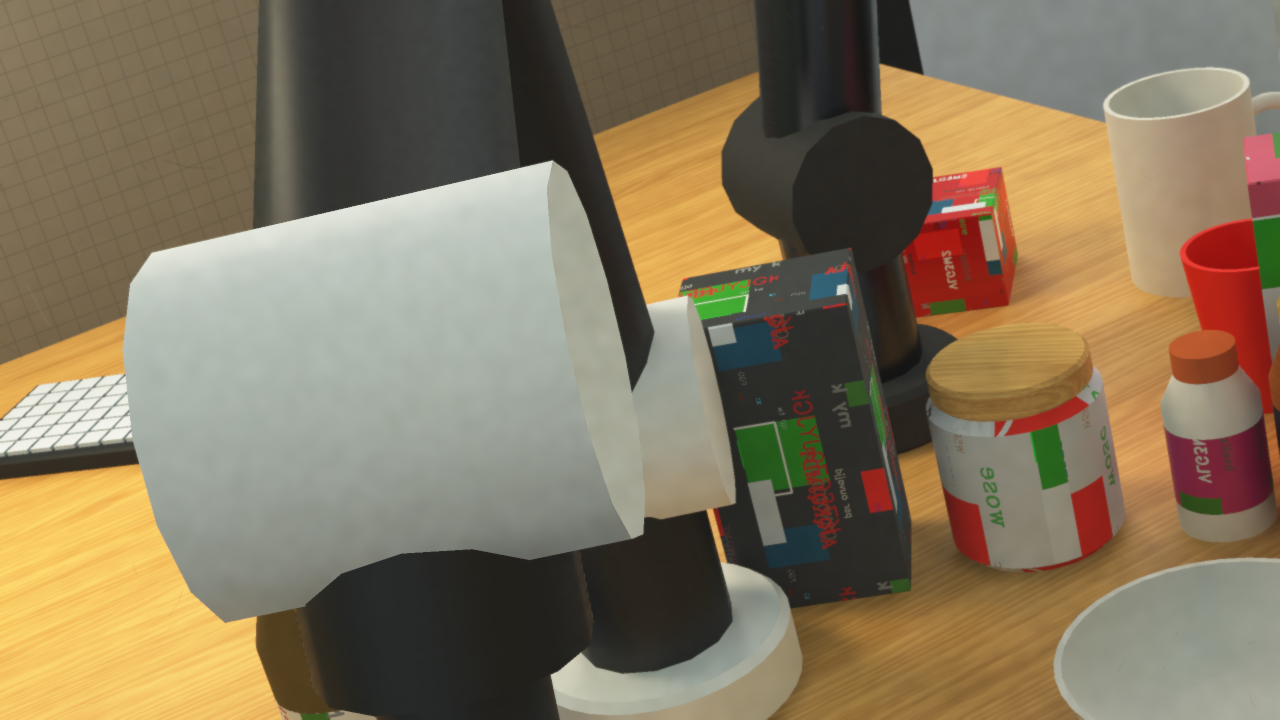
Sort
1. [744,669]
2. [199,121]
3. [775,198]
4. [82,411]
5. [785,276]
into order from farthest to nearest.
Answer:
[199,121] → [82,411] → [775,198] → [785,276] → [744,669]

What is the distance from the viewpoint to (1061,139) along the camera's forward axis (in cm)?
152.0

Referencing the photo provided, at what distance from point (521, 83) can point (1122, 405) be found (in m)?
0.48

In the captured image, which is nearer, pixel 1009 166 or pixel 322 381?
pixel 322 381

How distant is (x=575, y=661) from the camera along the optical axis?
953 millimetres

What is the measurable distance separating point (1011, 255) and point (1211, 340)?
0.36 m

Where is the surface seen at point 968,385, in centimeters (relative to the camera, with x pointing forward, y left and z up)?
(96.8, -15.3, -1.2)

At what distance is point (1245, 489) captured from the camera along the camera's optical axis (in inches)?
37.91

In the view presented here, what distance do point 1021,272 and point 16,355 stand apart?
814 mm

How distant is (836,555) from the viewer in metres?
1.00

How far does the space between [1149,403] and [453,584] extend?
0.70 m

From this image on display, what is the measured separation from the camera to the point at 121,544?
128.0cm

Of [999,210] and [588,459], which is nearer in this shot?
[588,459]

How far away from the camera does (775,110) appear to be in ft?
3.58

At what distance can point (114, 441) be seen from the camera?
1.40 meters

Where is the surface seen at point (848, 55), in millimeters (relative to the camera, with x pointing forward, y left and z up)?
(1073, -108, 158)

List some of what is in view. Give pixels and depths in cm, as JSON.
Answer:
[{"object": "box", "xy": [805, 430], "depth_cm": 97.3}]

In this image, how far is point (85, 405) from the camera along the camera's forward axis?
146.9 cm
